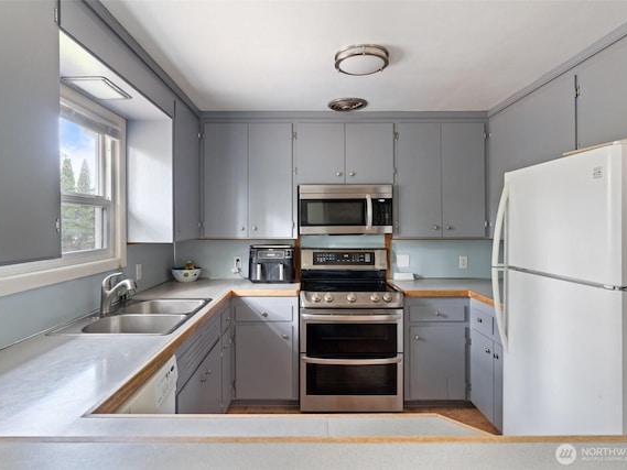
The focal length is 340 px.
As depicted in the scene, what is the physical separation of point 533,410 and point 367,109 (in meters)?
2.24

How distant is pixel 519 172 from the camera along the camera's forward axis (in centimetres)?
164

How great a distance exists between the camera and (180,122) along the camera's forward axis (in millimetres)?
2367

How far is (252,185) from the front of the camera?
2.82 metres

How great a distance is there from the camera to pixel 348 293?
249cm

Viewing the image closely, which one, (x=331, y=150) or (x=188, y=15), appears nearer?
(x=188, y=15)

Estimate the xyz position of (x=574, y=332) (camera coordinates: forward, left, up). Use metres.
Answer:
(1.31, -0.98, -0.37)

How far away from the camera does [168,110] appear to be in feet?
7.03

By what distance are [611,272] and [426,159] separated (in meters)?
1.88

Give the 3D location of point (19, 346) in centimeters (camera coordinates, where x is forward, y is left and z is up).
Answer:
(130, 115, -43)

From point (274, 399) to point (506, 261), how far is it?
1.85m

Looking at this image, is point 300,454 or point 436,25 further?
point 436,25

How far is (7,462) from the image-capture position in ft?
2.11

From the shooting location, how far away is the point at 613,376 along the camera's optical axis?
45.7 inches

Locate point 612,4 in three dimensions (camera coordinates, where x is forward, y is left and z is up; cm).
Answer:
(147, -126, 97)

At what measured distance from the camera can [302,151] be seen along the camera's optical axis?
284 cm

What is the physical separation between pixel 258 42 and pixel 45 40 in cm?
93

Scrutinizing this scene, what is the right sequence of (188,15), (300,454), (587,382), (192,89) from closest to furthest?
(300,454), (587,382), (188,15), (192,89)

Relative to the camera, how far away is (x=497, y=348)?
2.20 m

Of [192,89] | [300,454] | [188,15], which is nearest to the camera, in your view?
[300,454]

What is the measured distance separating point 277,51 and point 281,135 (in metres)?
1.04

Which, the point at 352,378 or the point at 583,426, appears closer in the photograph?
the point at 583,426

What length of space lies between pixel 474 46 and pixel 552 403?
171 cm
